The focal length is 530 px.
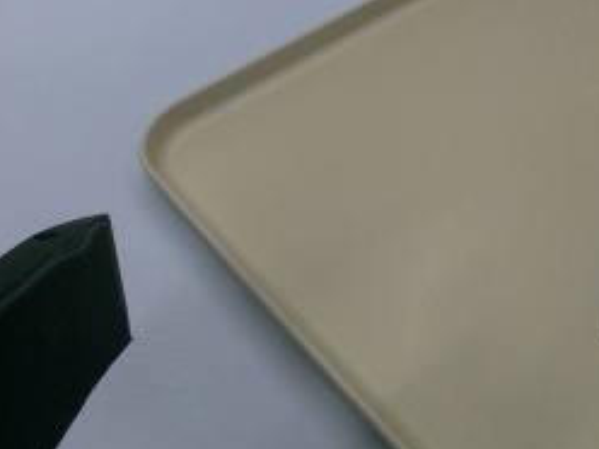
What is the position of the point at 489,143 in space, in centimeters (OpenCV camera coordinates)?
(8.4, -3.6, 22.8)

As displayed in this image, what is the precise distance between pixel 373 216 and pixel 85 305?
0.14 meters

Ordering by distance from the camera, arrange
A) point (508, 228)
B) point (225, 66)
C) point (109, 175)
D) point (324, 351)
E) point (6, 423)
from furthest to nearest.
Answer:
point (225, 66)
point (109, 175)
point (508, 228)
point (324, 351)
point (6, 423)

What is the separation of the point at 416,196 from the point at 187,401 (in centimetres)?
11.8

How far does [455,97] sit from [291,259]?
0.386ft

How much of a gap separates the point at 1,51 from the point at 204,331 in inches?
9.81

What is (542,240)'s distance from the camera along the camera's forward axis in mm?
193

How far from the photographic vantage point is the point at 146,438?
0.549 ft

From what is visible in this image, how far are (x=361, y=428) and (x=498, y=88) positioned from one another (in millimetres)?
176

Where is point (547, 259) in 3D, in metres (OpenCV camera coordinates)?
(0.092, 0.013, 0.187)

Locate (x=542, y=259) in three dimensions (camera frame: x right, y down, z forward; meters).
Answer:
(0.090, 0.013, 0.187)

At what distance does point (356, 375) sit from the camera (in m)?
0.17

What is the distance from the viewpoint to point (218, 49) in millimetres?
306

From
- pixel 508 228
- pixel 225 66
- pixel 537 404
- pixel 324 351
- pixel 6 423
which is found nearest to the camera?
pixel 6 423

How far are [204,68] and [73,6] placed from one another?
0.426ft

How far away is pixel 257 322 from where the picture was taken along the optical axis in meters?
0.19

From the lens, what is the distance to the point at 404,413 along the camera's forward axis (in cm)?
15.8

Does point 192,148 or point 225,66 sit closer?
point 192,148

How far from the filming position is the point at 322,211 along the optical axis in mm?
216

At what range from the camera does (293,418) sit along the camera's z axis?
165 mm

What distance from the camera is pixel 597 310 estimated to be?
17.1cm

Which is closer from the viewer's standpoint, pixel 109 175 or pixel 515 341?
pixel 515 341

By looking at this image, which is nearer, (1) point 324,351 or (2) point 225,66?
(1) point 324,351
